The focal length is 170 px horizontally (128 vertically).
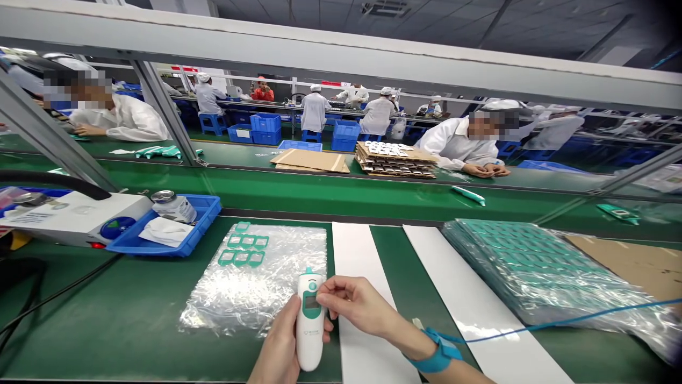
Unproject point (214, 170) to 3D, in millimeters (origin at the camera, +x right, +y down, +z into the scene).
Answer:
(-590, -131, 706)

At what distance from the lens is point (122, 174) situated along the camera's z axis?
891 millimetres

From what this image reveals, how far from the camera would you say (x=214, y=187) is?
77.6 centimetres

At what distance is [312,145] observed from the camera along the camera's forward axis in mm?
1711

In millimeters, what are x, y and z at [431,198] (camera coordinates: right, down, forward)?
(646, 64, 1329)

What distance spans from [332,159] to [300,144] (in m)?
0.95

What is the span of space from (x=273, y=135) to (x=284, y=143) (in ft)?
5.22

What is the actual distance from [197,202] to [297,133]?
383.2cm

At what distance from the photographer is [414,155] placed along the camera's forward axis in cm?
88.5

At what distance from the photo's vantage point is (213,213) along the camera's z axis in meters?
0.41

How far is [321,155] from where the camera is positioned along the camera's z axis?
3.208 ft

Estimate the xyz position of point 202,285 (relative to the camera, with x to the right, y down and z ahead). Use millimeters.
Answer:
(-256, 231, 281)

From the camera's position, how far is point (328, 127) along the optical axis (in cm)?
338.9

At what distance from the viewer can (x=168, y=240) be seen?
1.099 ft

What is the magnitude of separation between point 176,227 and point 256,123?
9.442 ft

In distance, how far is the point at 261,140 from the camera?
116.52 inches

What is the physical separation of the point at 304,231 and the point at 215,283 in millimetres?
220
